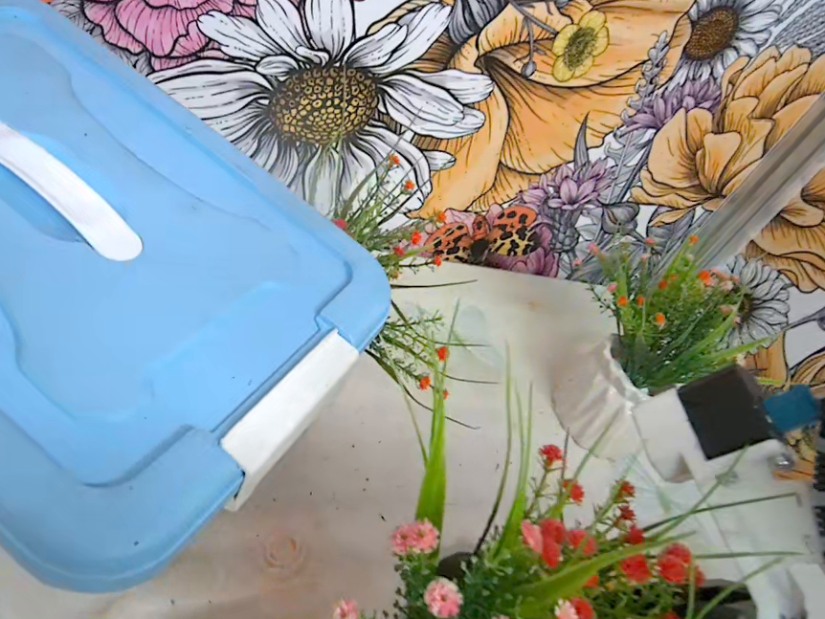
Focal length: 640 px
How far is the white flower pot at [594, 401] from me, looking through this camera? The camera is 621 millimeters from the white flower pot at [594, 401].
